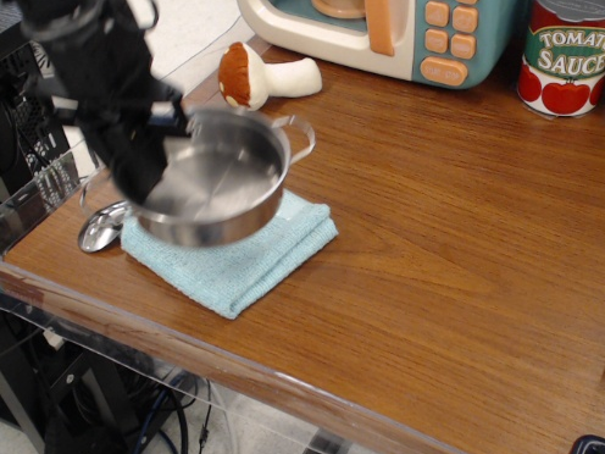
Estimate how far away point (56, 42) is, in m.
0.372
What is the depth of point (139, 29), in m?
0.407
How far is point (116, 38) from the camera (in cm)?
39.1
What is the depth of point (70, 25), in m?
0.359
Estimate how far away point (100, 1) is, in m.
0.378
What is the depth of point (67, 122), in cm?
42.9
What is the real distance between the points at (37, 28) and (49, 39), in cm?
1.0
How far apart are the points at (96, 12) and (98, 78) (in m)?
0.033
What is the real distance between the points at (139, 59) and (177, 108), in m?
0.043
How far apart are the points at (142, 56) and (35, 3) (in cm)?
6.6
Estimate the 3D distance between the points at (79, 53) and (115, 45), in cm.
2.4
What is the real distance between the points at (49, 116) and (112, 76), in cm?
6.5
